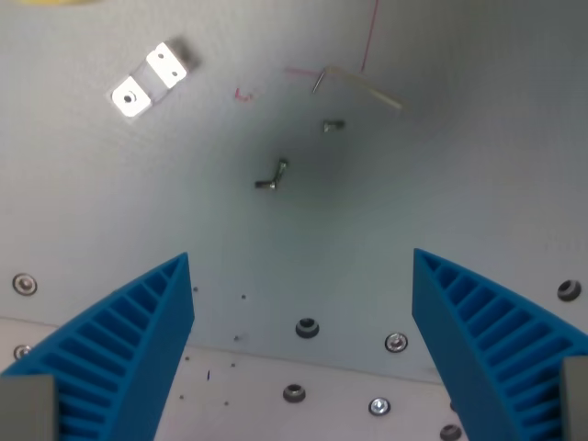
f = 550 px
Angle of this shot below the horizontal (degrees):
69
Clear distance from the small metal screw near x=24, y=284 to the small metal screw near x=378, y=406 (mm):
268
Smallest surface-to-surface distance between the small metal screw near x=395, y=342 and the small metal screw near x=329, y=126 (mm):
163
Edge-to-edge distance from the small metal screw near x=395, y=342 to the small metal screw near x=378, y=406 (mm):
43
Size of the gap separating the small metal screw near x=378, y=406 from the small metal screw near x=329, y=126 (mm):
217
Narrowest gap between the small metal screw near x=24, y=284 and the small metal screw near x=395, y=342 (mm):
261
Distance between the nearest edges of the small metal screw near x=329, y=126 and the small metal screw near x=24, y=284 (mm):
234
